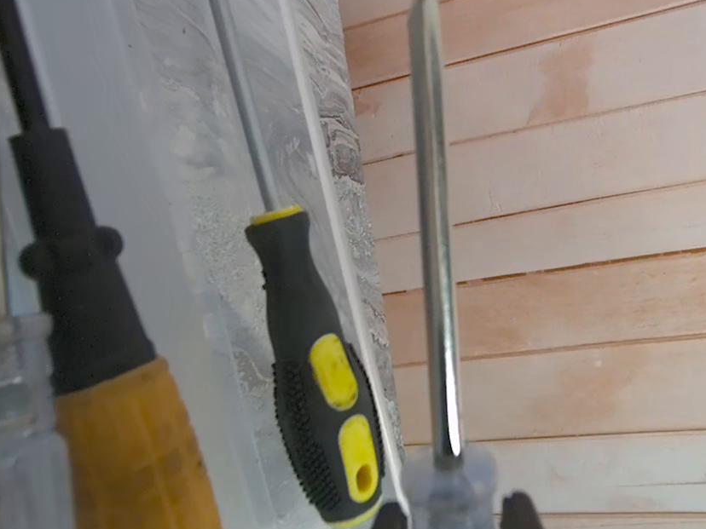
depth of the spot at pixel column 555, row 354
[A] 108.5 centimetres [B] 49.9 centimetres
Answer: [B]
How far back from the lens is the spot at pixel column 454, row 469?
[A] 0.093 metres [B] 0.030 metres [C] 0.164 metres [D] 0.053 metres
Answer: [A]
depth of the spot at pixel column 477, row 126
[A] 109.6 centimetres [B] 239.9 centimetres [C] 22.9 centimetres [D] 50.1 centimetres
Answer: [D]
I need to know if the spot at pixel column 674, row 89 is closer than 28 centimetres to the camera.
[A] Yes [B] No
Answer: [B]
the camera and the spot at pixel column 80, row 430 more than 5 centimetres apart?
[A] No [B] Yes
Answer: [B]
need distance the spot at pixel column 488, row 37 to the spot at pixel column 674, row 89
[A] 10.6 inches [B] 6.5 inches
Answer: [B]
